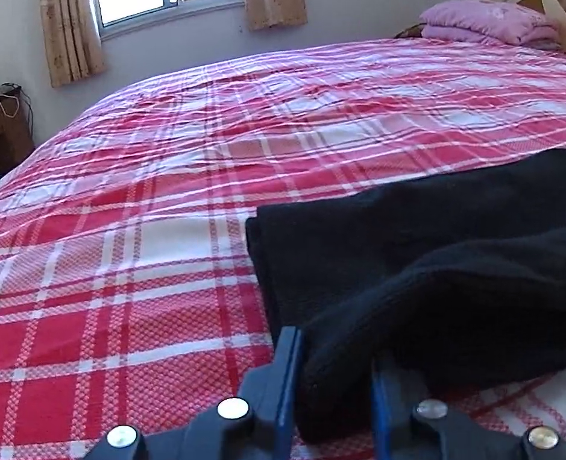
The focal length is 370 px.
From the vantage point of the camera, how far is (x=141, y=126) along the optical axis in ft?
1.721

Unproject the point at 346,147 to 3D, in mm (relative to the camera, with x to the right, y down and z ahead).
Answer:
(58, -77, 333)

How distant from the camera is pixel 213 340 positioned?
0.151m

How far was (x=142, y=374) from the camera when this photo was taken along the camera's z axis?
0.136 meters

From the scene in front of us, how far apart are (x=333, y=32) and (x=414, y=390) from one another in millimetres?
2498

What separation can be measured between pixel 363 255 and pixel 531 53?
127.8 centimetres

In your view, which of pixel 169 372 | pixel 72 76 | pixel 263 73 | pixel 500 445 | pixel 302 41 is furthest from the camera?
pixel 302 41

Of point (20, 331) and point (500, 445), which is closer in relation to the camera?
point (500, 445)

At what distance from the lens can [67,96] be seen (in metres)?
2.008

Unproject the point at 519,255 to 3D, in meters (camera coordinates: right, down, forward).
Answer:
(0.094, 0.009, 0.125)

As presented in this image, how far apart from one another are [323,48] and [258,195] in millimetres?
1282

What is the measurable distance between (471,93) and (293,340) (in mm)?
545

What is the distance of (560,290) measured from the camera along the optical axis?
0.382 ft

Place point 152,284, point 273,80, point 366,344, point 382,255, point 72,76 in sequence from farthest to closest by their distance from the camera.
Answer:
point 72,76
point 273,80
point 152,284
point 382,255
point 366,344

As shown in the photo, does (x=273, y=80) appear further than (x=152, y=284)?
Yes

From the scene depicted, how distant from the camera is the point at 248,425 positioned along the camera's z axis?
73 millimetres

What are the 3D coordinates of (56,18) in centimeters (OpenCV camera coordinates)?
(-141.9, -126.9, 165.5)

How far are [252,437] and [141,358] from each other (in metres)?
0.089

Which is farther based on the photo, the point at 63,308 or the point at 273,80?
the point at 273,80

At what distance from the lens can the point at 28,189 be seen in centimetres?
34.4

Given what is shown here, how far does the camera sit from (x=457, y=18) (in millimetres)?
1281

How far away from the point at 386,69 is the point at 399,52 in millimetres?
352

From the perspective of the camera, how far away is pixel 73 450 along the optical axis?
104mm
